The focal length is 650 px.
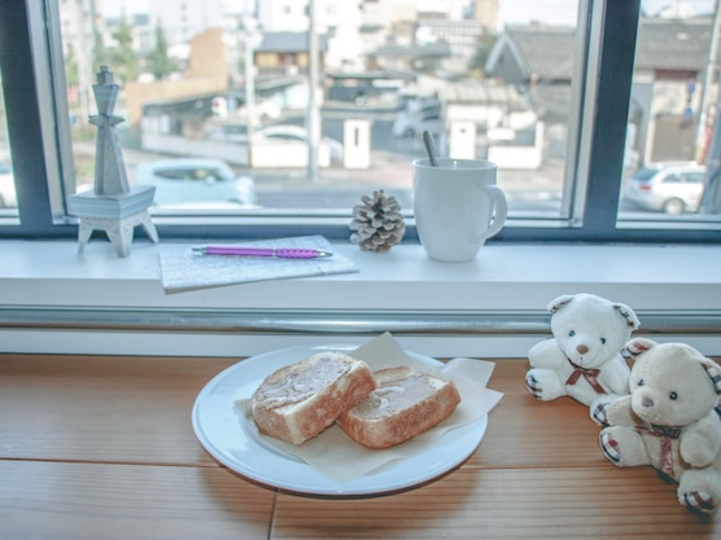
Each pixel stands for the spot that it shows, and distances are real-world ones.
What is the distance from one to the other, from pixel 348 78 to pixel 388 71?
0.23ft

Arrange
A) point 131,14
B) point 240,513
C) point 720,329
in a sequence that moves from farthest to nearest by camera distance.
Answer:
1. point 131,14
2. point 720,329
3. point 240,513

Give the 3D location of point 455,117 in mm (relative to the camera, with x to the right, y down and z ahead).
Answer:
(160, -256, 1087)

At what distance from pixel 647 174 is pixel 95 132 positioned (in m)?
0.91

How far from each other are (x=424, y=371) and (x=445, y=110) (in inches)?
20.1

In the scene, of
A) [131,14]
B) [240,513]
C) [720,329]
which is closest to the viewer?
[240,513]

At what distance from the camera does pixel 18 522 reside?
0.55m

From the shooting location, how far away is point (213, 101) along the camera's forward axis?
3.53 feet

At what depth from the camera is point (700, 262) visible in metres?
0.99

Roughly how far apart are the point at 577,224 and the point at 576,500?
1.89 feet

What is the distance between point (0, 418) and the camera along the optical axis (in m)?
0.72

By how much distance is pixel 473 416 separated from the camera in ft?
2.20

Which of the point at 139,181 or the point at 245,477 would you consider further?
the point at 139,181

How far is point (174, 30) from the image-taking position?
3.45ft

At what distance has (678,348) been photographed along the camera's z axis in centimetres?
62

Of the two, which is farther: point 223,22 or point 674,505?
point 223,22

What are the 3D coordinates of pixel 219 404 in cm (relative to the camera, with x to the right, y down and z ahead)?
(-15, 14, 69)

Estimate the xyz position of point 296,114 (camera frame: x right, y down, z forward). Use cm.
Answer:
(-11, -26, 107)

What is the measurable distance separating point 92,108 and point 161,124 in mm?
110

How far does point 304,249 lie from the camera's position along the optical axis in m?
0.97

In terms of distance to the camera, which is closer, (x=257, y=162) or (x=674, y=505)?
(x=674, y=505)

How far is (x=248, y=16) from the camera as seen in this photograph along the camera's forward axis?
1054mm

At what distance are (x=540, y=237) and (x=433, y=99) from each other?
0.29m
